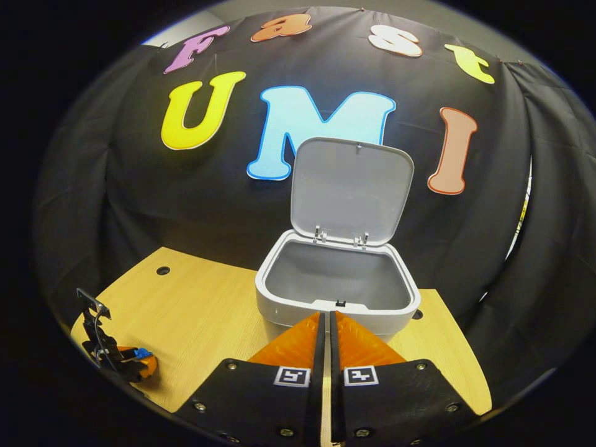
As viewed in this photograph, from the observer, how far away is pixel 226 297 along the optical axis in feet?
1.713

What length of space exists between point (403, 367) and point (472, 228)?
66.8cm

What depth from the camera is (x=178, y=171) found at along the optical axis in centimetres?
54.7

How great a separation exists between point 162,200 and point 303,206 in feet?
1.896

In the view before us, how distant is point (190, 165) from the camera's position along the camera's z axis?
0.532 meters

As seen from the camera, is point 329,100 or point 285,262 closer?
point 285,262

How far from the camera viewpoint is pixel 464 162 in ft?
1.308

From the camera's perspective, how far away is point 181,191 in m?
0.573

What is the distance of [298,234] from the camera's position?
0.356 m

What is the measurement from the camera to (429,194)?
18.06 inches

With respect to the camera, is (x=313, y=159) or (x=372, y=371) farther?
(x=313, y=159)

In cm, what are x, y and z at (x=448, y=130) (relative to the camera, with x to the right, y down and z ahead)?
(39.5, -30.1, 36.5)

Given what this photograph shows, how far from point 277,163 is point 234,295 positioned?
17.03 inches

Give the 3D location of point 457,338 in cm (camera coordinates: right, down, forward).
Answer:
(43.0, 37.2, 32.5)

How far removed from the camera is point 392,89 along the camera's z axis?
1.185ft

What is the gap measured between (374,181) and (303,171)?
11.4 cm

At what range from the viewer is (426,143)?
398 mm

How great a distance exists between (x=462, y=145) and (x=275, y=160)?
20.83 inches

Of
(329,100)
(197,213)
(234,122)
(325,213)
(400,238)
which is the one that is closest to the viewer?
(325,213)

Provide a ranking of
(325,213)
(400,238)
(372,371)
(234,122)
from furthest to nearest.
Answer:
(400,238) → (234,122) → (325,213) → (372,371)

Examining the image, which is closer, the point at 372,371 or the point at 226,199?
the point at 372,371

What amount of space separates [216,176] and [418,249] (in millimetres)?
665

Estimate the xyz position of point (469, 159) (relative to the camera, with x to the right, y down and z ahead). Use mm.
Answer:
(493, -226, 393)
